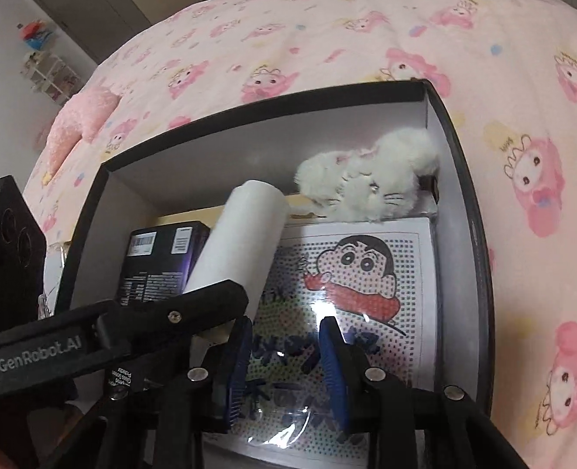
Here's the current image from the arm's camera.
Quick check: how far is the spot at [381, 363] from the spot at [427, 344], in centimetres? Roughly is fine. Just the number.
3

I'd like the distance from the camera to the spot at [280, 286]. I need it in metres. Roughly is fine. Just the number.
0.18

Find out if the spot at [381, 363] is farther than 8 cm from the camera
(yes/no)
yes

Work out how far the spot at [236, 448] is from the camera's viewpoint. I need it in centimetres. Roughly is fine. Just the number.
14

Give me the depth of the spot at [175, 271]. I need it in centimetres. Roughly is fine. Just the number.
21

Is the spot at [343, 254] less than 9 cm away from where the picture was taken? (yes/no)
no

